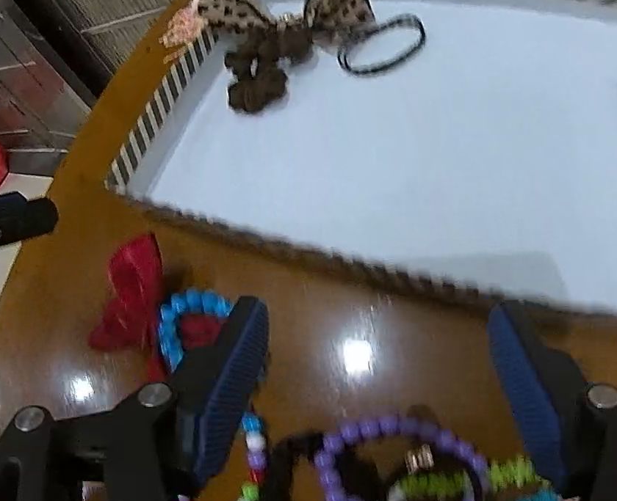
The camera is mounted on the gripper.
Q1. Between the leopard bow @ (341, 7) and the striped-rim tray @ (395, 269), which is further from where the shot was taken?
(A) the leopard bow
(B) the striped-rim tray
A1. A

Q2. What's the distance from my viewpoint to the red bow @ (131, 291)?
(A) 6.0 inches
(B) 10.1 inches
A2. B

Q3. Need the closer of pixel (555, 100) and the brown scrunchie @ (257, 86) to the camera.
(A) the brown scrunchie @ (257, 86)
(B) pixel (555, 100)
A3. B

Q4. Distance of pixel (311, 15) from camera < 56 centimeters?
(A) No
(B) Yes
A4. B

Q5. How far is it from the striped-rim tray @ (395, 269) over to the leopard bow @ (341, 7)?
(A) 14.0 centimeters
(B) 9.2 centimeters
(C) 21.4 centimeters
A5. C

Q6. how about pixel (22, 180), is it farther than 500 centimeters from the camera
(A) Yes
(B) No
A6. B

